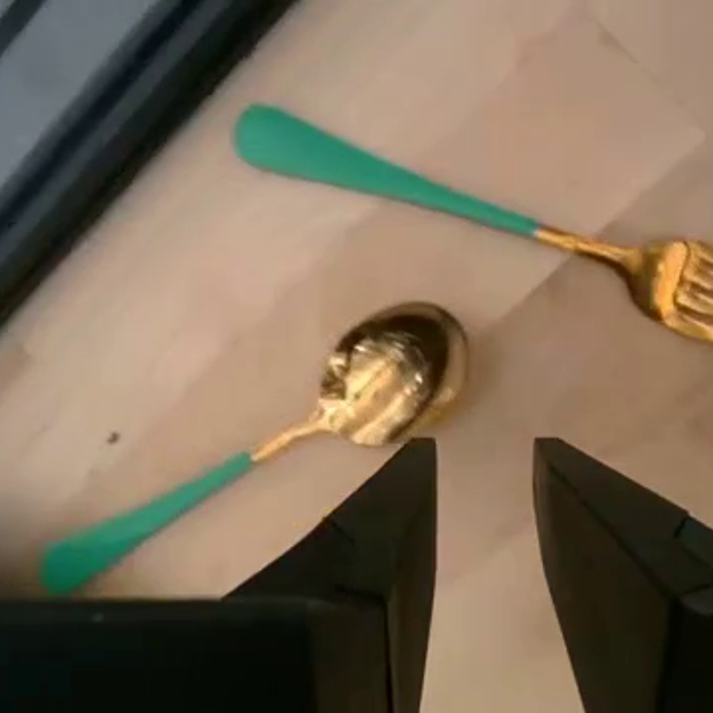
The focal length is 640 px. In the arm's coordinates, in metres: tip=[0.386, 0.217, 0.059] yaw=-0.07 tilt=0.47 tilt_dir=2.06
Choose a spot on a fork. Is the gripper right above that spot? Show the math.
Fork: pixel (656, 268)
Going straight down, the gripper lands at: (525, 445)
Error right in the picture ≈ 0.033 m
Error up in the picture ≈ 0.044 m
Picture right, in the arm's axes = (cos(yaw), sin(yaw)) = (cos(-0.07), sin(-0.07)) = (0.998, -0.070)
Picture up, in the arm's axes = (-sin(yaw), cos(yaw)) = (0.070, 0.998)
Move = error right × picture right + error up × picture up = 0.033 × (0.998, -0.070) + 0.044 × (0.070, 0.998) = (0.036, 0.042) m
New position = tip + move = (0.386, 0.217) + (0.036, 0.042) = (0.422, 0.259) m
Length of the move = √(0.036² + 0.042²) = 0.055 m
Lined up (within 0.02 m)? 0.055 ≥ 0.02, so no
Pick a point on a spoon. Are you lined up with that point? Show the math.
Spoon: pixel (379, 377)
Going straight down, the gripper lands at: (525, 445)
Error right in the picture ≈ -0.037 m
Error up in the picture ≈ 0.017 m
Picture right, in the arm's axes = (cos(yaw), sin(yaw)) = (cos(-0.07), sin(-0.07)) = (0.998, -0.070)
Picture up, in the arm's axes = (-sin(yaw), cos(yaw)) = (0.070, 0.998)
Move = error right × picture right + error up × picture up = -0.037 × (0.998, -0.070) + 0.017 × (0.070, 0.998) = (-0.036, 0.020) m
New position = tip + move = (0.386, 0.217) + (-0.036, 0.020) = (0.350, 0.237) m
Length of the move = √((-0.036)² + 0.020²) = 0.041 m
Lined up (within 0.02 m)? 0.041 ≥ 0.02, so no
